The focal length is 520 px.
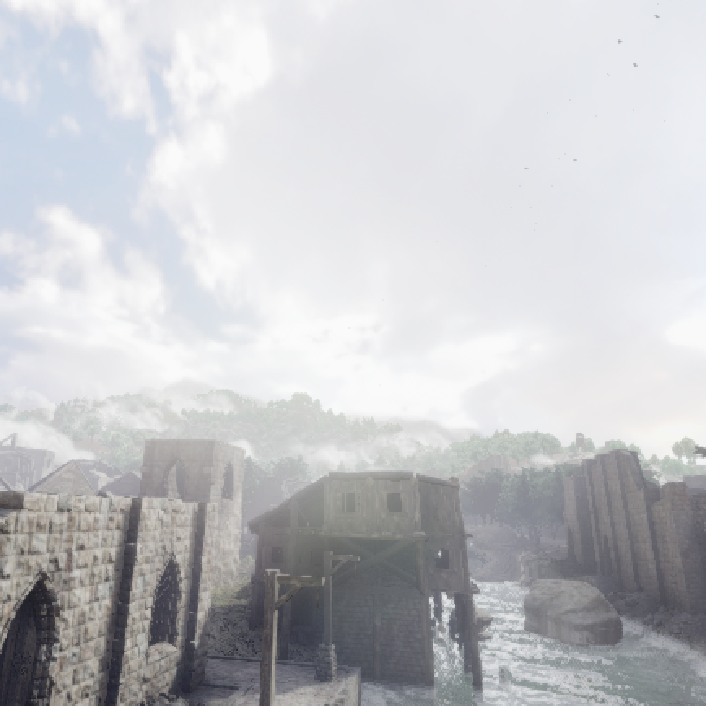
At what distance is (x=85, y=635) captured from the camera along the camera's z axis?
13557mm

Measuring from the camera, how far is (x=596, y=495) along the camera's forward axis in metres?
59.4

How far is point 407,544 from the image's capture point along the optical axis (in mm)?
26238

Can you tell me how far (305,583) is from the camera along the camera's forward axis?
43.1 ft

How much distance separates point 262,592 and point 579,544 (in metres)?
46.3

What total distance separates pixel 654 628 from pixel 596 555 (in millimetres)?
19287

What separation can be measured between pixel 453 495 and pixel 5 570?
2229cm

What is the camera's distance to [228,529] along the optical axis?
39.9 m

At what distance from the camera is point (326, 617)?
2189cm

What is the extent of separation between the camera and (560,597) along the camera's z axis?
43384 mm

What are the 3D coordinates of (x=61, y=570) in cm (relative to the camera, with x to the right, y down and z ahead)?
(-751, 563, 1271)

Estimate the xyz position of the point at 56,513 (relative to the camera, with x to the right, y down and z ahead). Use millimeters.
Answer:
(-7584, 4153, 12616)

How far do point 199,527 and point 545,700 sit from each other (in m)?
19.7

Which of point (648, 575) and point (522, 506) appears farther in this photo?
point (522, 506)

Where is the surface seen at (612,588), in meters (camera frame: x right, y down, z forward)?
(24.78, 23.11, 53.08)

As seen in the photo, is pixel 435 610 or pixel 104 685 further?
pixel 435 610

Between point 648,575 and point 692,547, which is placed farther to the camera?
point 648,575

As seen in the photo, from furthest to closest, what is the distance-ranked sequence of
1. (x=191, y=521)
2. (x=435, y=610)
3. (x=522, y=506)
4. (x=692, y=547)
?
(x=522, y=506), (x=435, y=610), (x=692, y=547), (x=191, y=521)

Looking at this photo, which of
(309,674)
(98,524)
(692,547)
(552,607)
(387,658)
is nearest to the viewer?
(98,524)

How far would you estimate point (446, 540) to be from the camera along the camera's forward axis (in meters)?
28.0

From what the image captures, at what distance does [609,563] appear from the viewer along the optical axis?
56.7 metres

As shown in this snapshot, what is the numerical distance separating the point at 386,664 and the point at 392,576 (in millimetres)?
4044

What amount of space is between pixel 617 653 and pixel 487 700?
15.1m
